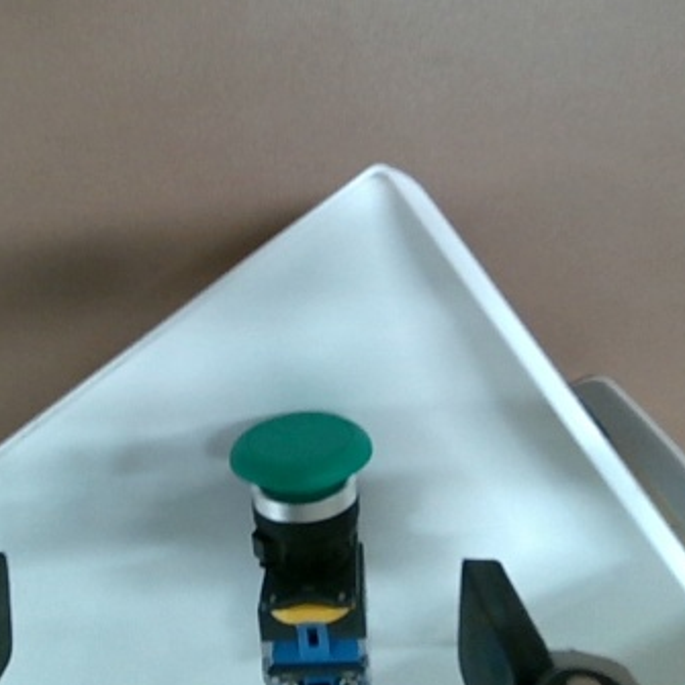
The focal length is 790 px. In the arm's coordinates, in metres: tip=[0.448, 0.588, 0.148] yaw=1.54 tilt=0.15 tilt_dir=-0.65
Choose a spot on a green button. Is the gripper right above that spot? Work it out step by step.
Green button: at (305, 538)
Going straight down, the gripper lands at: (267, 479)
Offset right in the picture ≈ 0.011 m
Offset up in the picture ≈ -0.017 m
Picture right, in the arm's axes = (cos(yaw), sin(yaw)) = (cos(1.54), sin(1.54)) = (0.031, 1.000)
Picture up, in the arm's axes = (-sin(yaw), cos(yaw)) = (-1.000, 0.031)
Move = offset right * picture right + offset up * picture up = 0.011 * (0.031, 1.000) + (-0.017) * (-1.000, 0.031) = (0.017, 0.010) m
Target = tip + move = (0.448, 0.588) + (0.017, 0.010) = (0.465, 0.598) m
Length of the move = sqrt(0.017^2 + 0.010^2) = 0.01972 m
Lined up (within 0.02 m)? 0.01972 < 0.02, so yes
